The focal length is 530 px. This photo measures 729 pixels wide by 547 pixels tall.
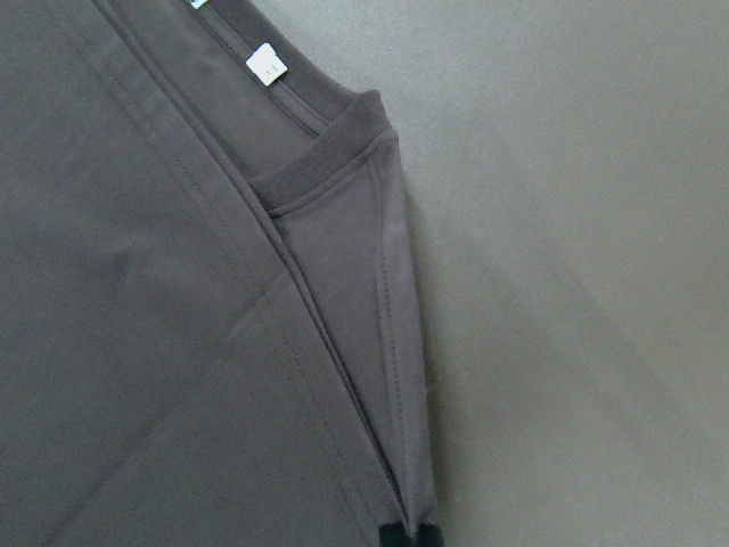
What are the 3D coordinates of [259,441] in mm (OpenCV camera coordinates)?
(-55, 87, 271)

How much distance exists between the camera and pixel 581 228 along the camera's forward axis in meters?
0.21

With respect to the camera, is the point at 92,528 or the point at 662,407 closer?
the point at 662,407

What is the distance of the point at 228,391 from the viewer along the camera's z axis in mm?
276

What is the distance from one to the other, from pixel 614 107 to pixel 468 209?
7.3 cm

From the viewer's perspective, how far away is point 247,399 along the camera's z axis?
0.898 feet

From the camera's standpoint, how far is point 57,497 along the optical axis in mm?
284

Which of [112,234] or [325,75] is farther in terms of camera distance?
[112,234]

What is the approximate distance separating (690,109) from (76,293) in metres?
0.32

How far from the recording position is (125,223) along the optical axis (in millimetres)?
299

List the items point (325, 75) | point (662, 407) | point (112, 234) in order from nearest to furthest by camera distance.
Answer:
point (662, 407) → point (325, 75) → point (112, 234)

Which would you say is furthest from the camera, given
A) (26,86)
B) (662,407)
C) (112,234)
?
(112,234)

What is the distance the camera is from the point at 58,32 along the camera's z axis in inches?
10.22

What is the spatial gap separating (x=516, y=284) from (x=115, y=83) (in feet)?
0.69

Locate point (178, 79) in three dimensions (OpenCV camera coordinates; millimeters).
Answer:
(-88, -90, 247)

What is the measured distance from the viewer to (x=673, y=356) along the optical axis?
0.20m

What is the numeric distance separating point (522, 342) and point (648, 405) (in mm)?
53

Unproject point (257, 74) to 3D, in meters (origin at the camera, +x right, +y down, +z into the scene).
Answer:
(-0.049, -0.090, 0.240)

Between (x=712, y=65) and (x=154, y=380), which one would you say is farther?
(x=154, y=380)

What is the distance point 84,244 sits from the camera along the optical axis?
0.989 feet

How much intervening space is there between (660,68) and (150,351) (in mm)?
280

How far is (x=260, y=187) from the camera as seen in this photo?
0.28 m

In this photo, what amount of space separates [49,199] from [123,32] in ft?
0.37
